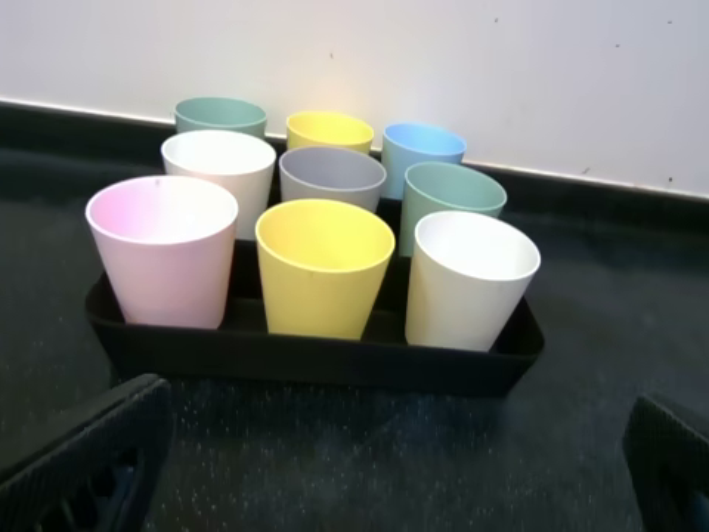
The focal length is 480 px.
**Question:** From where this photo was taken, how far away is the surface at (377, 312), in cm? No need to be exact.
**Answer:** I'd say 35 cm.

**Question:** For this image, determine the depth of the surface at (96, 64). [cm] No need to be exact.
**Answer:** I'd estimate 44 cm.

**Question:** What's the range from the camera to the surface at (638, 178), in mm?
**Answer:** I'd say 519 mm.

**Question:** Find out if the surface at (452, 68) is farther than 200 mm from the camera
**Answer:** yes

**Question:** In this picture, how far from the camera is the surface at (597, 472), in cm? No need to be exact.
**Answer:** I'd say 27 cm.

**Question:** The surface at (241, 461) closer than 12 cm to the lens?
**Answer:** no

